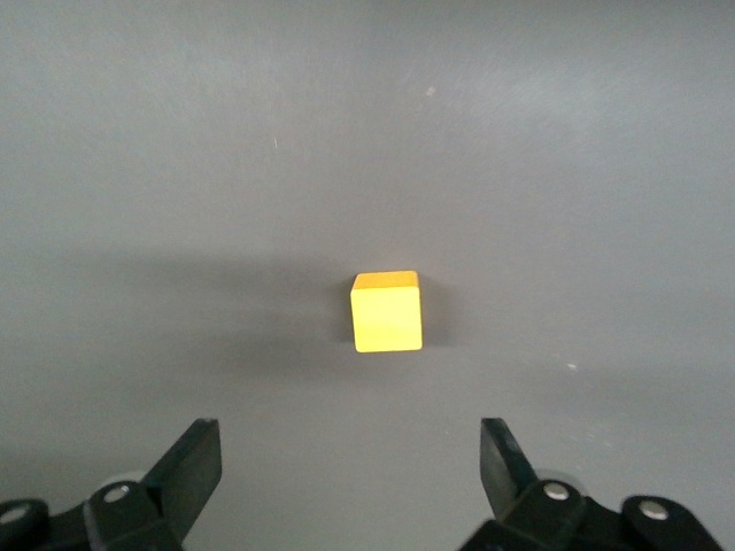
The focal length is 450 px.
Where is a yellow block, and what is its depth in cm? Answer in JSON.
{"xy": [384, 297], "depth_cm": 32.2}
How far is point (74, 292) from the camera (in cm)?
39.3
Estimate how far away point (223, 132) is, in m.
0.35
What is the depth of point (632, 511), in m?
0.10
